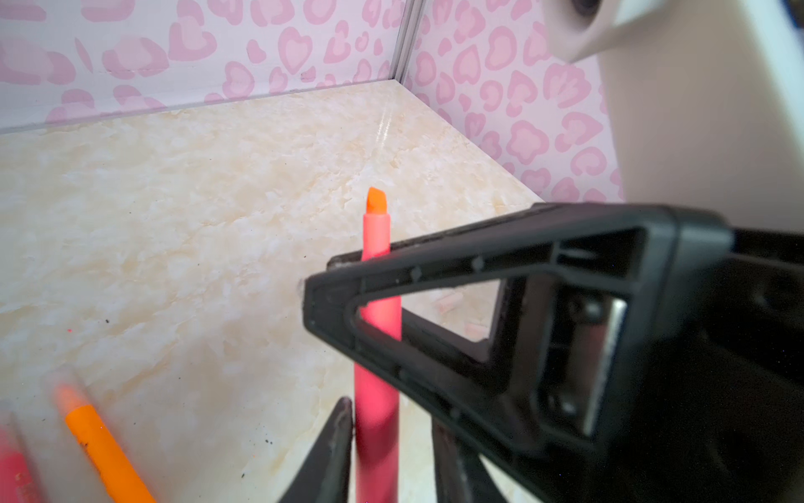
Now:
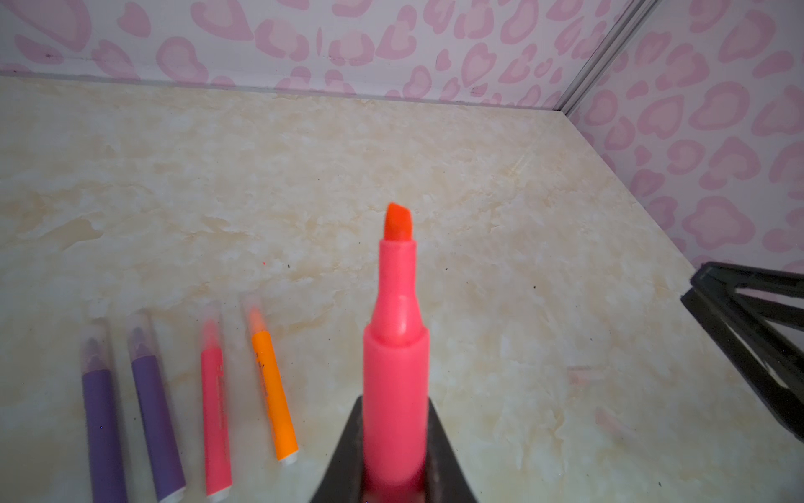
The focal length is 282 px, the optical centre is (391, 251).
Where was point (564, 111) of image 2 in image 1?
[397, 78]
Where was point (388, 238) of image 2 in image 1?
moved
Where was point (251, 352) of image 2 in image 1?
[73, 436]
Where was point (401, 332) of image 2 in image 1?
moved
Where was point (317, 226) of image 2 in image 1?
[138, 265]
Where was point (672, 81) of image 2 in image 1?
[465, 34]
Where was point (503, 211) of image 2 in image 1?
[353, 184]
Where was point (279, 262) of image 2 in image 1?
[92, 321]
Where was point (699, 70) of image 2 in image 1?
[478, 22]
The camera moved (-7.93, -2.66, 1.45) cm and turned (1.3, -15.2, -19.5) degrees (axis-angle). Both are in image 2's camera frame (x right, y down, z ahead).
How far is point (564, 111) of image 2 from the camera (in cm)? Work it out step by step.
Match in image 1: (397, 78)
Lens distortion: small, but non-square pixels can throw off triangulation
Estimated depth ≈ 69.6 cm
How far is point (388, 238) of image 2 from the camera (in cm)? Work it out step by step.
Match in image 1: it moved, so can't triangulate
Estimated depth ≈ 6.4 cm
